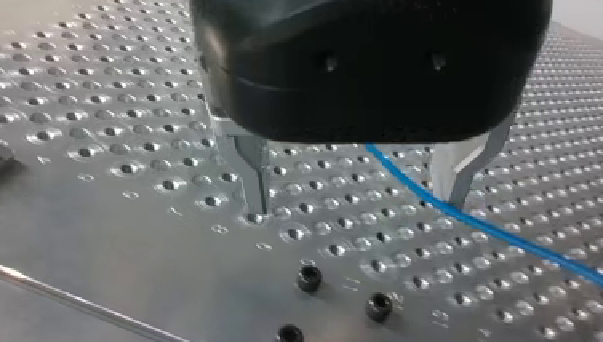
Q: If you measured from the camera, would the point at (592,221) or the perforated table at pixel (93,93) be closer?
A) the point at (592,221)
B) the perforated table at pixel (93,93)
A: B)
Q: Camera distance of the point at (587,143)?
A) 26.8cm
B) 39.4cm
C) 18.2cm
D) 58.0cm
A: B)
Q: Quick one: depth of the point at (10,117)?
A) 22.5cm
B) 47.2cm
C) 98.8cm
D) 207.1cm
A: A)
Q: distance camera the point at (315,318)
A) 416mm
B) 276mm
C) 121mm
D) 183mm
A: D)
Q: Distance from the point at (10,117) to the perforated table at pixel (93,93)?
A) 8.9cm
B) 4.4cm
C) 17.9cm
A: B)
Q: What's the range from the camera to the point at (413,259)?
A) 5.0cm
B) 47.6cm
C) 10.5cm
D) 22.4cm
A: D)
